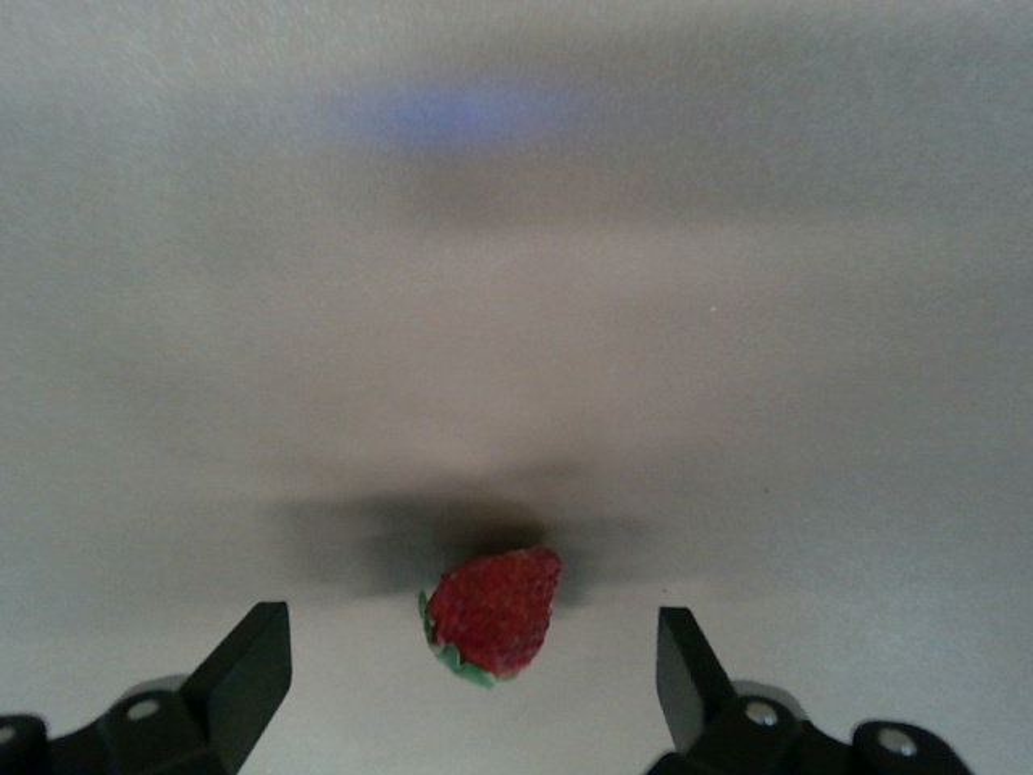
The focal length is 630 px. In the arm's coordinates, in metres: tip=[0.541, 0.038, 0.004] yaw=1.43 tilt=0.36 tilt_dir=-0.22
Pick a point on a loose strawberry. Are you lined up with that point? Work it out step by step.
Loose strawberry: pixel (493, 611)
Where the gripper would land: (479, 617)
Offset right in the image ≈ 0.004 m
Offset up in the image ≈ 0.014 m
Image right, in the arm's axes = (cos(yaw), sin(yaw)) = (cos(1.43), sin(1.43)) = (0.140, 0.990)
Image up, in the arm's axes = (-sin(yaw), cos(yaw)) = (-0.990, 0.140)
Move = offset right × image right + offset up × image up = 0.004 × (0.140, 0.990) + 0.014 × (-0.990, 0.140) = (-0.013, 0.006) m
Target = tip + move = (0.541, 0.038) + (-0.013, 0.006) = (0.528, 0.044) m
Distance to move = √((-0.013)² + 0.006²) = 0.014 m
Lined up (within 0.02 m)? 0.014 < 0.02, so yes
